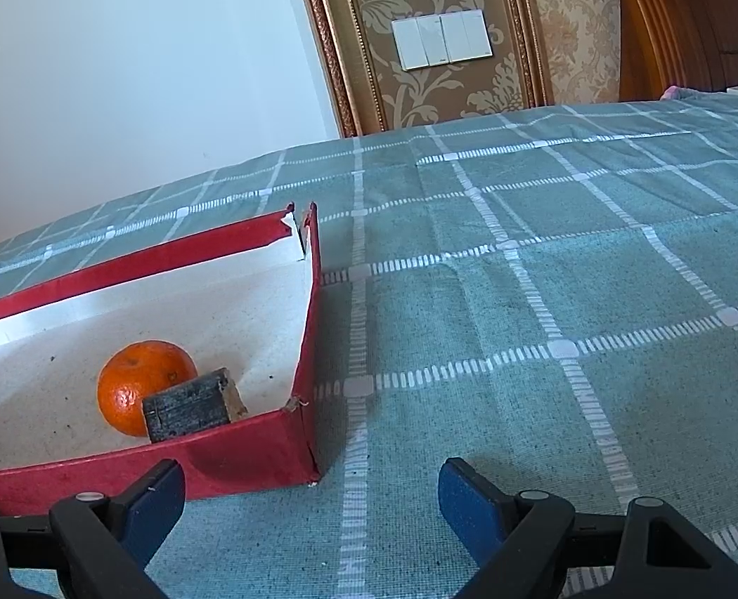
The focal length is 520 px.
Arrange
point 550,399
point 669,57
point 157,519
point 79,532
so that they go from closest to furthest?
point 79,532, point 157,519, point 550,399, point 669,57

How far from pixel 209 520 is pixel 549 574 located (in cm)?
13.1

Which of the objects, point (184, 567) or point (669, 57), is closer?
point (184, 567)

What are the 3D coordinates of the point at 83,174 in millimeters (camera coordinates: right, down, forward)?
(-497, -232, 817)

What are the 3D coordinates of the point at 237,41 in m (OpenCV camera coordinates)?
(-0.213, -0.449, 0.811)

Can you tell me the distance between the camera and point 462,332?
238 millimetres

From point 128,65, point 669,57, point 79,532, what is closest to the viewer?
point 79,532

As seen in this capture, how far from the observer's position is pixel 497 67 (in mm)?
870

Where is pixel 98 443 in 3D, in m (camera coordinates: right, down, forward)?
(-0.123, 0.065, 0.212)

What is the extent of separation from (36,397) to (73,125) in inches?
28.12

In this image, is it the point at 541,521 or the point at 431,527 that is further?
the point at 431,527

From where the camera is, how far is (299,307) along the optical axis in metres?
0.28

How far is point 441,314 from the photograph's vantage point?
0.25 m

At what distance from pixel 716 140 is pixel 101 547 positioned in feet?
1.88

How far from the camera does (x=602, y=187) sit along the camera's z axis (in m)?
0.36

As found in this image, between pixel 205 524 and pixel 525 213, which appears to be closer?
pixel 205 524

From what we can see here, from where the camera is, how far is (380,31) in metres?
0.79

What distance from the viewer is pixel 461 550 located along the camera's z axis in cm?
14.0

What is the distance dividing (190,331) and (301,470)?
14.3 cm

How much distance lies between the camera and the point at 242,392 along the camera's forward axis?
0.23 metres

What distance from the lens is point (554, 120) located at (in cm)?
54.7

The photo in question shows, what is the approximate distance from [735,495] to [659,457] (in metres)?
0.03

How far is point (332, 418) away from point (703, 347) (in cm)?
16.2
